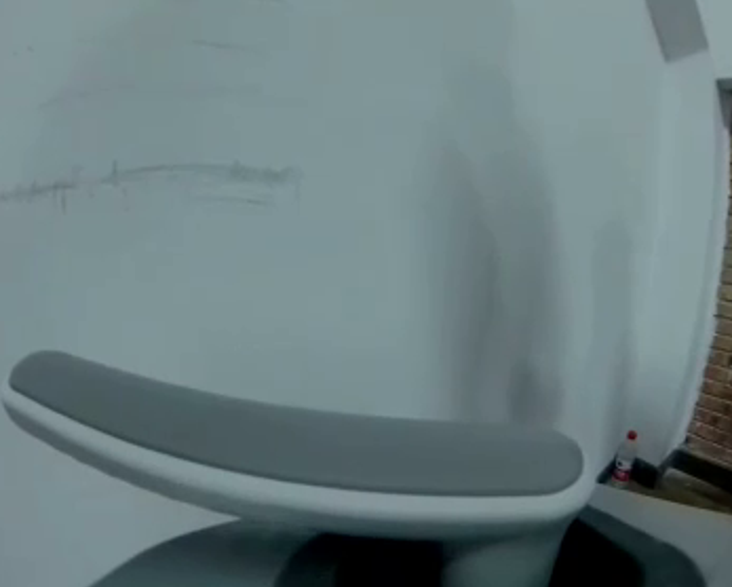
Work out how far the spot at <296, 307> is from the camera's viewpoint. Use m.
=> 0.318 metres
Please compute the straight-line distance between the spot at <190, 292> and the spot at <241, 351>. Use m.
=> 0.068 metres
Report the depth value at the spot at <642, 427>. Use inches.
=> 29.0 inches
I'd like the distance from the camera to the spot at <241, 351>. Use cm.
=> 30.2 centimetres
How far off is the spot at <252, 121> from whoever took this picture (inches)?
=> 10.9 inches
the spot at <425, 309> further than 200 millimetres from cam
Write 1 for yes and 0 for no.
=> 1
